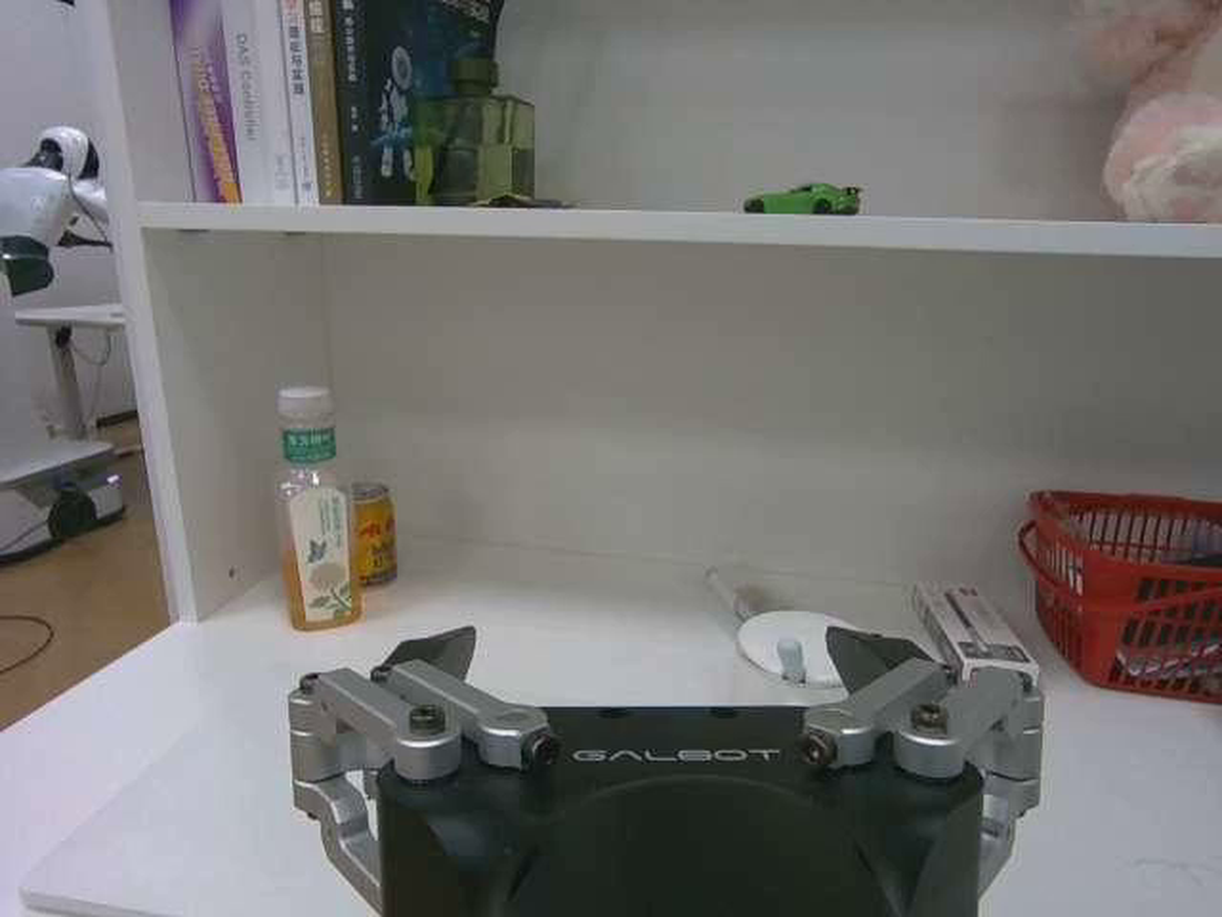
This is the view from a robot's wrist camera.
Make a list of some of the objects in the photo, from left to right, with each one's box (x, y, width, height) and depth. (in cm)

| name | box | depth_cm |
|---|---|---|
| book | [170, 0, 71, 203] | 59.3 |
| book | [221, 0, 75, 204] | 55.2 |
| book | [279, 0, 40, 206] | 56.6 |
| book | [306, 0, 38, 204] | 54.0 |
| book | [332, 0, 170, 204] | 56.4 |
| yellow drink can | [353, 481, 44, 105] | 70.4 |
| green toy car | [745, 183, 116, 33] | 51.9 |
| white small box | [913, 583, 126, 101] | 62.1 |
| red plastic basket | [1020, 491, 202, 212] | 54.9 |
| pink plush toy | [1083, 0, 139, 222] | 44.3 |

